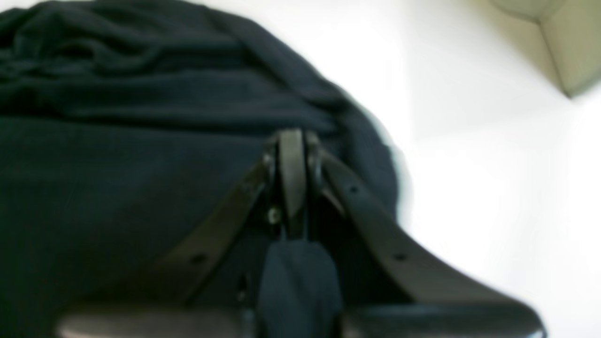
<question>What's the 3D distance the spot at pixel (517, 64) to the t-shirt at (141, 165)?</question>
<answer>36.8 cm.</answer>
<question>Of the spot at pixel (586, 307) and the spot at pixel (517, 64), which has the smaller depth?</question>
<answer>The spot at pixel (586, 307).</answer>
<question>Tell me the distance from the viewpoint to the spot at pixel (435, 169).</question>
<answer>20.8 cm.</answer>
